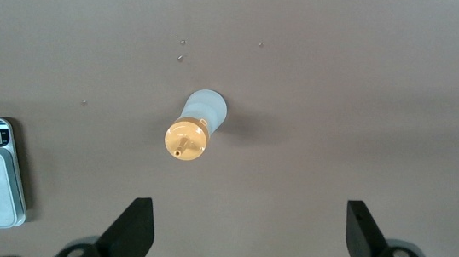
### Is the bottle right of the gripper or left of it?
left

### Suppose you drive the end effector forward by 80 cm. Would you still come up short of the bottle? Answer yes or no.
no

